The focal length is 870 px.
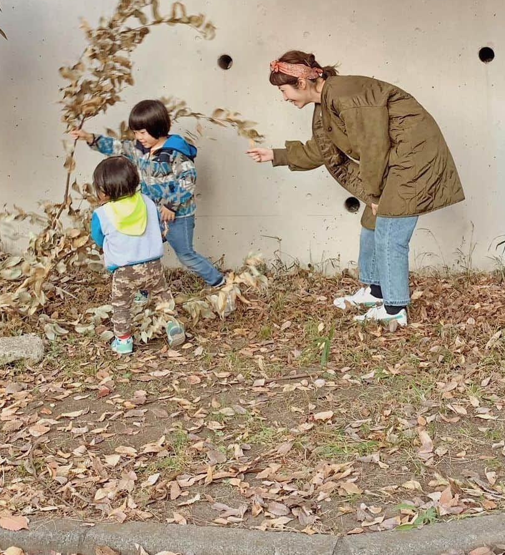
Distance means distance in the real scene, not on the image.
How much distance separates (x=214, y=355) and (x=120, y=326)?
581mm

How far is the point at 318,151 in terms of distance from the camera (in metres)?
5.37

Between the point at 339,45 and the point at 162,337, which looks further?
the point at 339,45

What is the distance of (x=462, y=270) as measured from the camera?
632 cm

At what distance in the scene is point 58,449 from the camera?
12.9 ft

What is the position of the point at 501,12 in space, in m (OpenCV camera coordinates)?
(1.72, -1.83, 6.07)

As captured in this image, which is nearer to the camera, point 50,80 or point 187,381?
point 187,381

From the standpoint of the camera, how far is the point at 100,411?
434 cm

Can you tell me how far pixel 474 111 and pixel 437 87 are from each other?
0.31 meters

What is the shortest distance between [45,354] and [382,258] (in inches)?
81.1

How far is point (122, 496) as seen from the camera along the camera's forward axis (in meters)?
3.49

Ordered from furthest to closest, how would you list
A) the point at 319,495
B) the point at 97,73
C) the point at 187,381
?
the point at 97,73 > the point at 187,381 > the point at 319,495

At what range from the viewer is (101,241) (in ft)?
16.7

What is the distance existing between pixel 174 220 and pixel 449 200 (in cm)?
178

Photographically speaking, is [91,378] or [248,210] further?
[248,210]

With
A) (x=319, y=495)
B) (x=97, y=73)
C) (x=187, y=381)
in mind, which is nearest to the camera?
(x=319, y=495)

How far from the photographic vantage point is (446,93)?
6.18 m

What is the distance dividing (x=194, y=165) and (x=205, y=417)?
8.17 feet

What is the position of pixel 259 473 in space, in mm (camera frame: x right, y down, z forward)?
(29, 820, 3634)

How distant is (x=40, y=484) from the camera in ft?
11.8

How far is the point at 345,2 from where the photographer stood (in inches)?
243

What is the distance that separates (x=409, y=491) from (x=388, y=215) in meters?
2.05

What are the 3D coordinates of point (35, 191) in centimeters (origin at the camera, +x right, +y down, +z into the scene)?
(-165, -66, 663)
